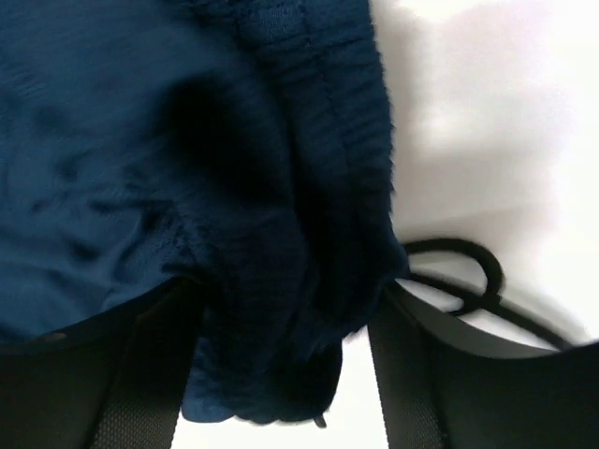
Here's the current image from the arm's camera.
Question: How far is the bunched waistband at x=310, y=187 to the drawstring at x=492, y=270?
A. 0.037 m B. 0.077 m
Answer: B

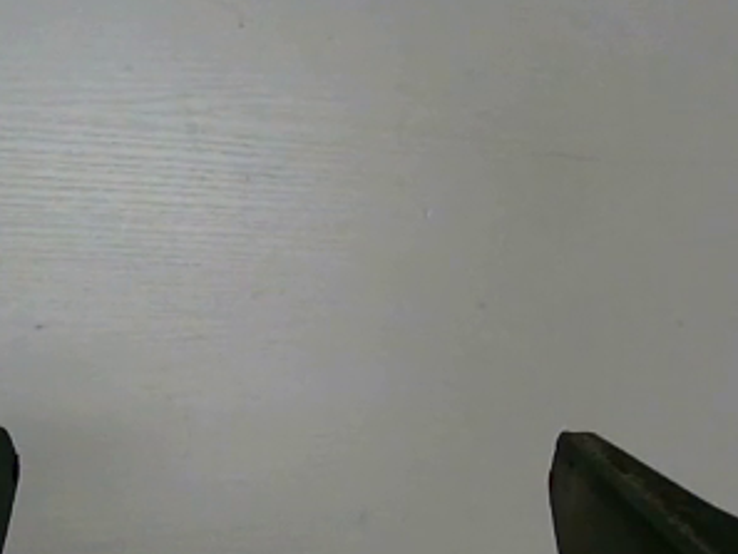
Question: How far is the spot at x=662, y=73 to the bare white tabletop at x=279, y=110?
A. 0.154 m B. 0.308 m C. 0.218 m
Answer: C

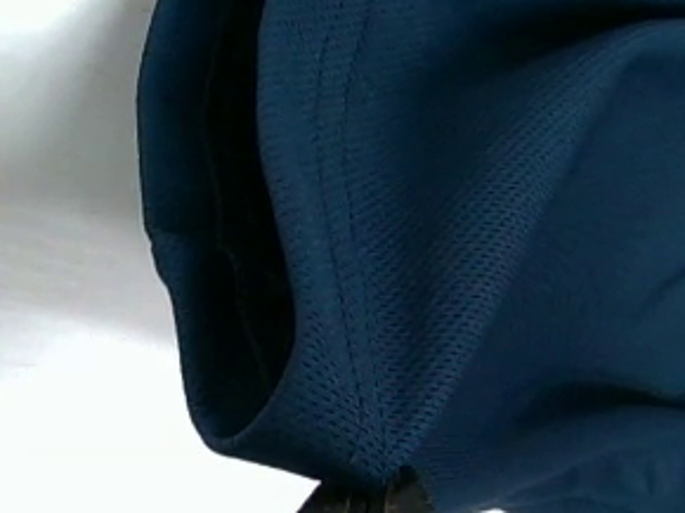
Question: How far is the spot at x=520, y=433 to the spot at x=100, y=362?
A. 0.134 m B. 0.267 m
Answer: A

